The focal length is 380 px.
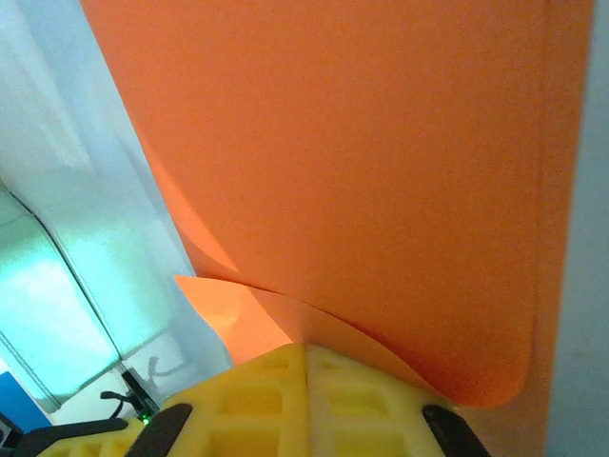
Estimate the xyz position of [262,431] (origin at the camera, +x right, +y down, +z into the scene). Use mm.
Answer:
(-6, 32, 59)

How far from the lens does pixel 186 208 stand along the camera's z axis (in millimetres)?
109

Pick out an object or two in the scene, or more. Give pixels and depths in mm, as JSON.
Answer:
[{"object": "paper", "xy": [362, 162], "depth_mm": 64}]

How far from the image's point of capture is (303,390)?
0.07 metres

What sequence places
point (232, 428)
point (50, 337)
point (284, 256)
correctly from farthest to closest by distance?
1. point (50, 337)
2. point (284, 256)
3. point (232, 428)

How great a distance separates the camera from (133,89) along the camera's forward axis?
0.10 metres

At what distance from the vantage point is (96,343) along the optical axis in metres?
0.45

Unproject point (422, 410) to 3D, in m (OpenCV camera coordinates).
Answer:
(0.020, 0.030, 0.062)

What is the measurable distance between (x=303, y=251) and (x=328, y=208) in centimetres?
1.4

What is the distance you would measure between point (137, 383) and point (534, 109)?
21.68 inches

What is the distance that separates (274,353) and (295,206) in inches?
1.32

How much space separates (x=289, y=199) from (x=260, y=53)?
29 millimetres

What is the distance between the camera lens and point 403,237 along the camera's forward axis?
6.5 cm

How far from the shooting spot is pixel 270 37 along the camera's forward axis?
6.5 centimetres

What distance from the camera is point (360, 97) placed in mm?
59

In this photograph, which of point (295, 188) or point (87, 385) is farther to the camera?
point (87, 385)

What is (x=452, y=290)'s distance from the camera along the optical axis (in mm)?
62

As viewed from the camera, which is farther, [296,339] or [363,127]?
[296,339]
